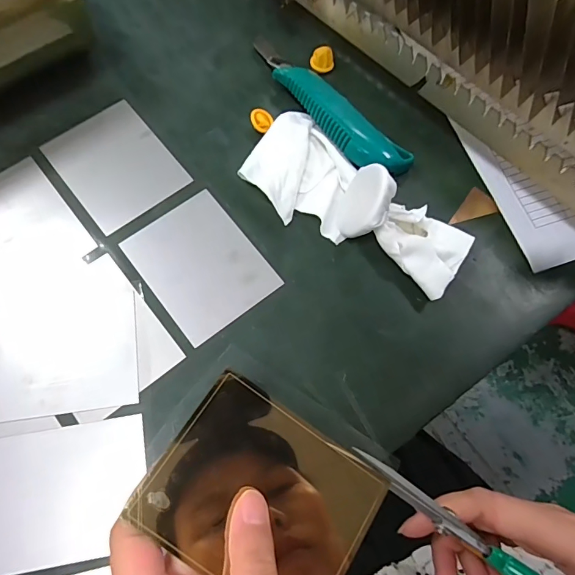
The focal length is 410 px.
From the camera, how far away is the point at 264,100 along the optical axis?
35.5 cm

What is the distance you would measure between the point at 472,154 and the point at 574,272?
0.124m

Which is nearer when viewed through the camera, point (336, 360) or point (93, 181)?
point (336, 360)

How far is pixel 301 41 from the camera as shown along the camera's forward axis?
0.387 metres

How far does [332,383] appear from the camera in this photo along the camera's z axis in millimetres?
281

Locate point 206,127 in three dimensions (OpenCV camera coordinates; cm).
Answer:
(-6.6, -13.0, 34.1)

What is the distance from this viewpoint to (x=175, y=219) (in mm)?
316

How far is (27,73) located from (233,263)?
23.3cm

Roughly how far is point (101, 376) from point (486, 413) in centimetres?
97.0

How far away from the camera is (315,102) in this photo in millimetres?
335

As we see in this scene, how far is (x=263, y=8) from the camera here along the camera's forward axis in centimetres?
39.4

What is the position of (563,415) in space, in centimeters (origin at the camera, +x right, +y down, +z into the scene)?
(66.4, 31.0, 98.4)

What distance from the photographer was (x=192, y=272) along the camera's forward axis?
0.992 feet

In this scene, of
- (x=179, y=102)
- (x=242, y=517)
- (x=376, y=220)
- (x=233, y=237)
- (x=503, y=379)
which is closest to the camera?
(x=242, y=517)

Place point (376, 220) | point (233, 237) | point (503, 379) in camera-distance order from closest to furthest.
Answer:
point (376, 220)
point (233, 237)
point (503, 379)

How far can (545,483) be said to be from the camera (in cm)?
93.4

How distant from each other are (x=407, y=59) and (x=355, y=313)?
201 millimetres

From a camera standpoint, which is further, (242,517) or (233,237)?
(233,237)

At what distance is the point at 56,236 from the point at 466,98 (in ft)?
1.056

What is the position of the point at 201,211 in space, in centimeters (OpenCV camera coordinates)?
(-6.6, -5.8, 32.0)

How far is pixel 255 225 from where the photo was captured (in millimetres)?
316

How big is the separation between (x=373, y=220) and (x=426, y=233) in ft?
0.195

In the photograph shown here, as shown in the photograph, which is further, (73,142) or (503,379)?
(503,379)
